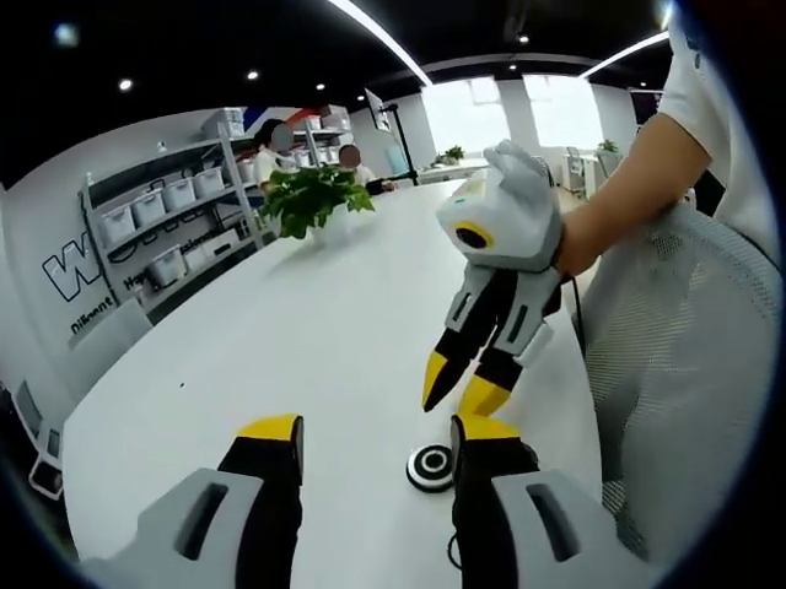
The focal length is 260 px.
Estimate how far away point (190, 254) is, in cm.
180.3
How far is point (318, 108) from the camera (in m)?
3.642
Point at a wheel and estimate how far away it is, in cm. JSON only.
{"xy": [430, 465], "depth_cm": 16.5}
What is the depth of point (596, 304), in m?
0.242
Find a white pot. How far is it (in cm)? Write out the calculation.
Position in the image: (334, 232)
Edges: (317, 243), (348, 217)
Apparent span = √((348 − 317)² + (243 − 217)²) = 40 px
True span ≈ 13.5 cm
Depth = focal length × true span ÷ apparent span = 260 × 13.5 ÷ 40 = 87.8 cm
